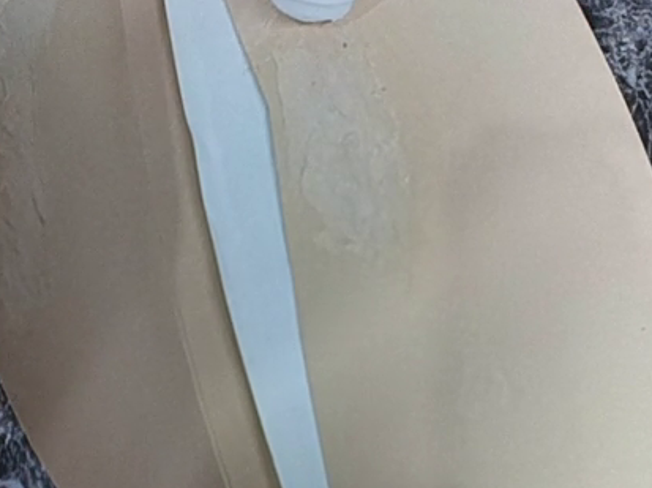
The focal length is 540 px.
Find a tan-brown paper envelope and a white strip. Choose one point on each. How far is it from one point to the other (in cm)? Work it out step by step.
Tan-brown paper envelope: pixel (507, 359), depth ≈ 10.6 cm
White strip: pixel (223, 101), depth ≈ 10.8 cm
Offset in the image plane ≈ 7.9 cm
Depth offset = 10.8 - 10.6 = 0.2 cm
Straight-line distance = √(offset in the image plane² + depth offset²) = √(7.9² + 0.2²) = 7.9 cm
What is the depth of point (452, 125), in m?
0.112
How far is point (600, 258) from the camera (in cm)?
11.2
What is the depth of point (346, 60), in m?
0.112
